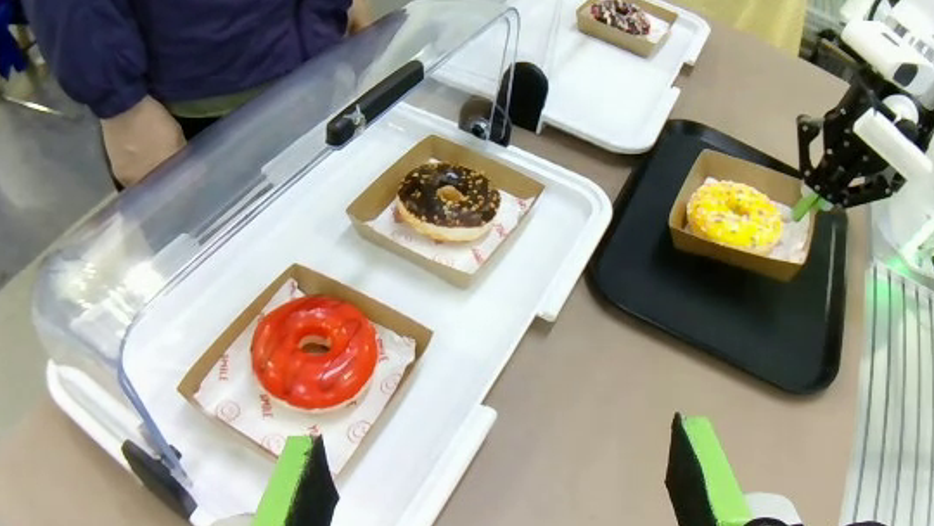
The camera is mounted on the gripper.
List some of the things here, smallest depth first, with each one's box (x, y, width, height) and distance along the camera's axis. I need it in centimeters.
red donut: [251, 296, 128, 114], 44.5 cm
black tray: [588, 121, 260, 273], 53.3 cm
yellow donut: [687, 182, 97, 71], 55.7 cm
chocolate donut: [396, 161, 106, 81], 55.7 cm
brown cardboard box: [669, 151, 146, 131], 61.6 cm

